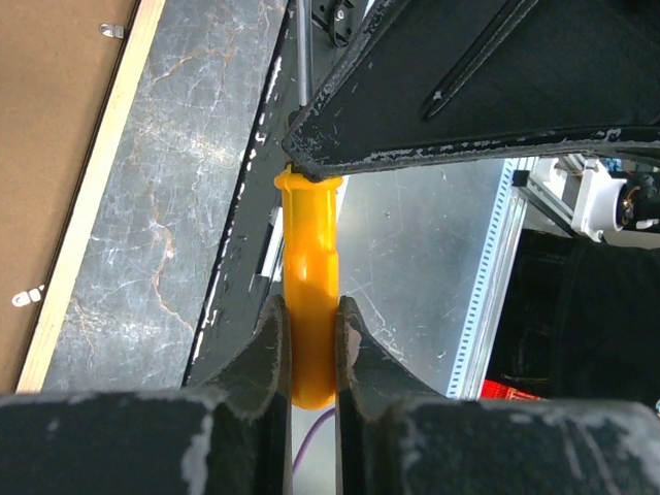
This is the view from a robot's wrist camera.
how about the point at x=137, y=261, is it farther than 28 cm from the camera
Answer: Yes
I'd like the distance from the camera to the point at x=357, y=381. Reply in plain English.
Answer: That's 7.9 cm.
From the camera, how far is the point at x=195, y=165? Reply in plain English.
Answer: 37.3 cm, roughly.
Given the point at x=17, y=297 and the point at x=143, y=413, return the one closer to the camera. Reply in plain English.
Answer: The point at x=143, y=413, it seems.
